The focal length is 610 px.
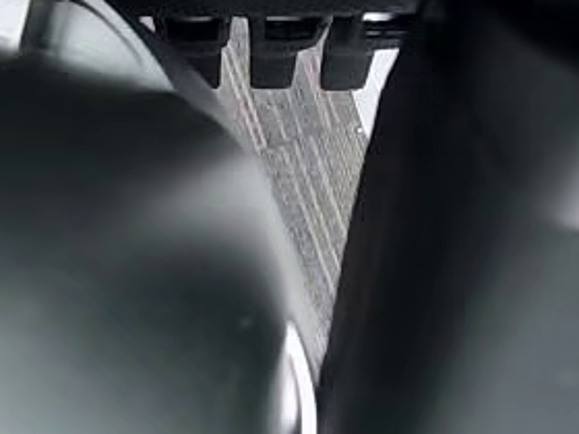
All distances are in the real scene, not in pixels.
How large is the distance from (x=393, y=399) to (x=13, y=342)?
0.131 ft

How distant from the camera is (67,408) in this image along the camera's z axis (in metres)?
0.062

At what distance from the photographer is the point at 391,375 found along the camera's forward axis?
0.218 ft

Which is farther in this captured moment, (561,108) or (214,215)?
(214,215)

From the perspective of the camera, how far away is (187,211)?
0.085 metres

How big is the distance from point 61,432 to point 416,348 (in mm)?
36

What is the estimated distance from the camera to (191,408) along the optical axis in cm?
7.3

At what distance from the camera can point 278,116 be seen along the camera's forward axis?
593 mm

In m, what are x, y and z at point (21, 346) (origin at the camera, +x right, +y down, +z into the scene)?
(-0.028, 0.013, 0.062)

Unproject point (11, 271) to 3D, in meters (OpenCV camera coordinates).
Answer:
(-0.030, 0.006, 0.065)

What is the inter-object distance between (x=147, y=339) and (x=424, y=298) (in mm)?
32

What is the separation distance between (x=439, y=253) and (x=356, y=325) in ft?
0.061

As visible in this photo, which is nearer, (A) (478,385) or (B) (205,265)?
(A) (478,385)

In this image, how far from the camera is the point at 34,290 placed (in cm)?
6.5

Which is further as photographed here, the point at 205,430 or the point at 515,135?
the point at 205,430

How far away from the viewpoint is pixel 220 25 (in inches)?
4.33

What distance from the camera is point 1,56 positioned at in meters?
0.082

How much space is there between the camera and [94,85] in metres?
0.090

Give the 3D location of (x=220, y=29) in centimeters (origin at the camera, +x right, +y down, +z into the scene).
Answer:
(-1.3, -3.4, 11.1)
